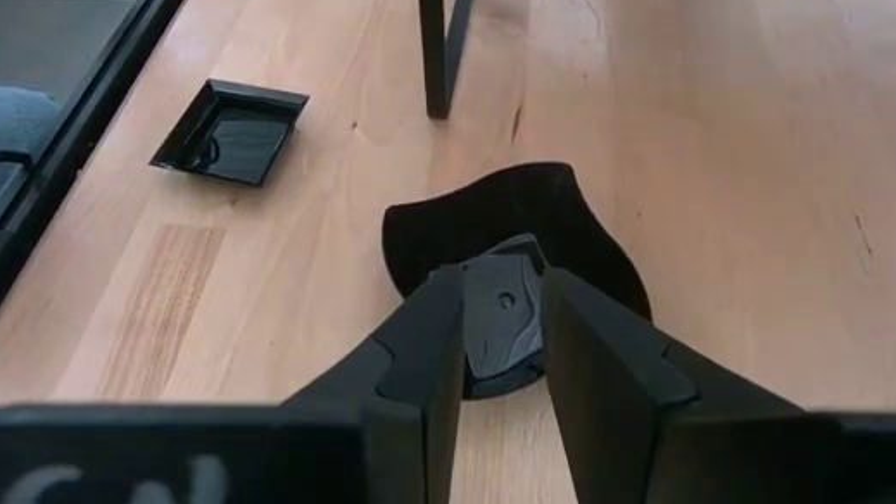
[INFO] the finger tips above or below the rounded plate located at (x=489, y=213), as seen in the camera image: below
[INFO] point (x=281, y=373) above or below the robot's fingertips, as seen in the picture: below
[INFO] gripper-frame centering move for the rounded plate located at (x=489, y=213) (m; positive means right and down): 0.005, 0.029
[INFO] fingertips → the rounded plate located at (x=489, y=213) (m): 0.128
